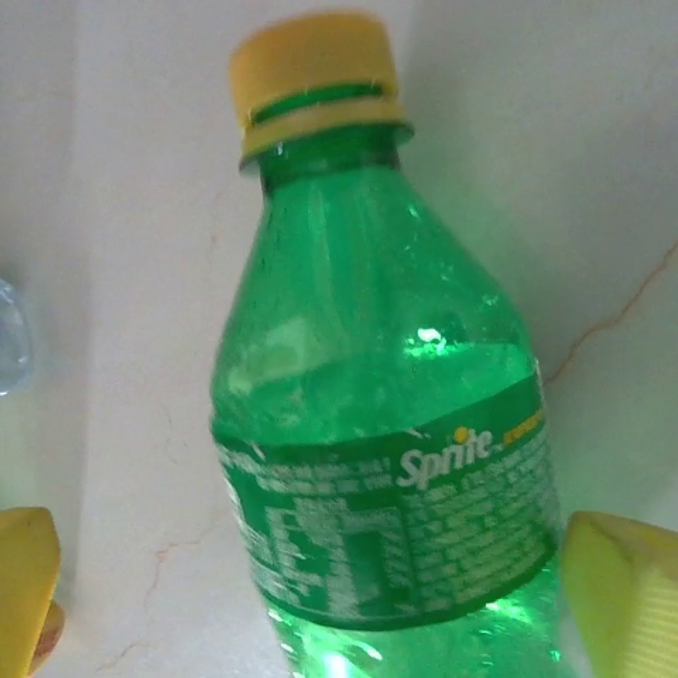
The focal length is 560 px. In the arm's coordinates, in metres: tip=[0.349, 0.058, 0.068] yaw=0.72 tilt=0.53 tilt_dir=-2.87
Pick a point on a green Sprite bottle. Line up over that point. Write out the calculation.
Green Sprite bottle: at (383, 425)
Spot straight below the gripper: (310, 537)
Gap right in the image: about 0.013 m
Gap up in the image: about 0.025 m
Image right, in the arm's axes = (cos(yaw), sin(yaw)) = (cos(0.72), sin(0.72)) = (0.752, 0.659)
Image up, in the arm's axes = (-sin(yaw), cos(yaw)) = (-0.659, 0.752)
Move = gap right * image right + gap up * image up = 0.013 * (0.752, 0.659) + 0.025 * (-0.659, 0.752) = (-0.007, 0.027) m
Target = tip + move = (0.349, 0.058) + (-0.007, 0.027) = (0.342, 0.085) m
Length of the move = sqrt((-0.007)^2 + 0.027^2) = 0.028 m
Lined up before moving (within 0.02 m)? 0.028 >= 0.02, so no
